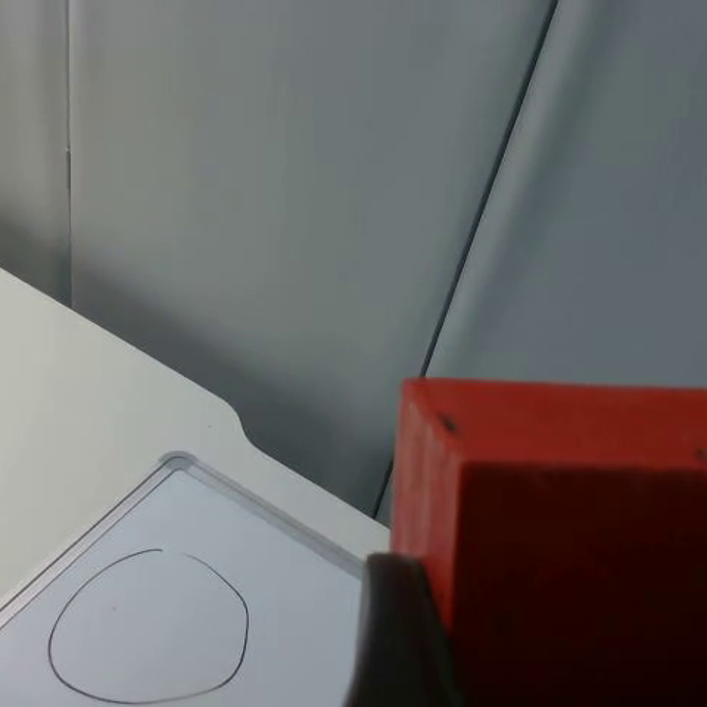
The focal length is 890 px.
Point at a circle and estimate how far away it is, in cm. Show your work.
Pixel: (146, 629)
Edge pixels: (53, 625), (248, 625)
Span in pixels = 248 - 53 = 195 px
Physical span ≈ 13.4 cm
Distance = focal length × physical span / span in pixels = 890 × 13.4 / 195 = 61.2 cm
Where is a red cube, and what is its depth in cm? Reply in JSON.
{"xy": [569, 538], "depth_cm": 9.6}
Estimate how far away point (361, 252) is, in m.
0.70
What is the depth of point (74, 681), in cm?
58.6
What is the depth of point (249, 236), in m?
0.76
